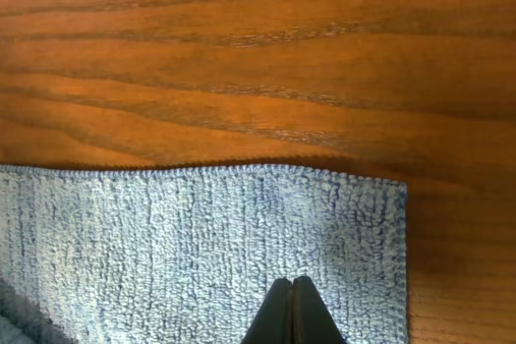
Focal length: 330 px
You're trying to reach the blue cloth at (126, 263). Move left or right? left
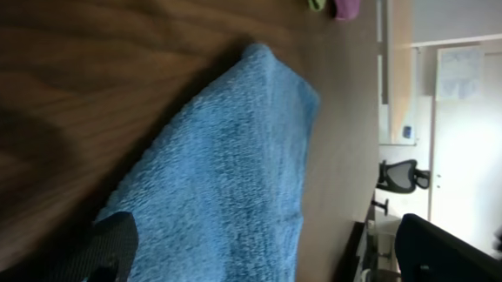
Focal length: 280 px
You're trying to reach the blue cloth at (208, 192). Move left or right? left
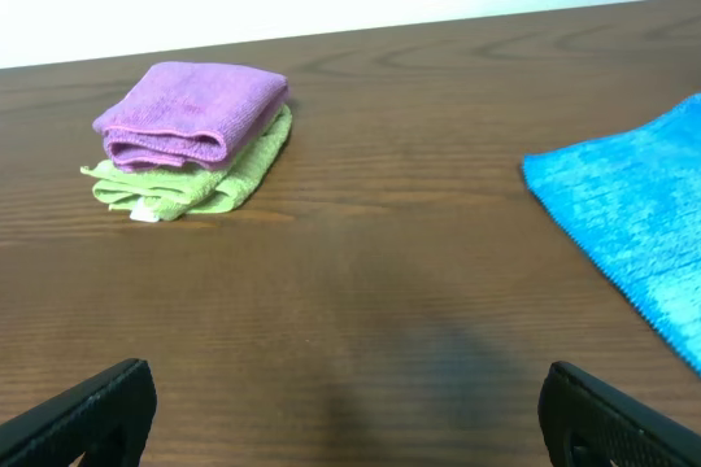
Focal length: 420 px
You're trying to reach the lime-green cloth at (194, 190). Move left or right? left
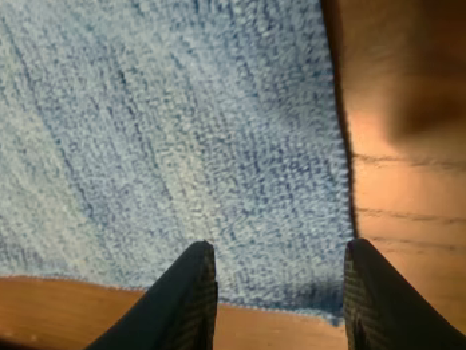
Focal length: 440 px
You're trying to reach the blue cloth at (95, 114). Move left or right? left
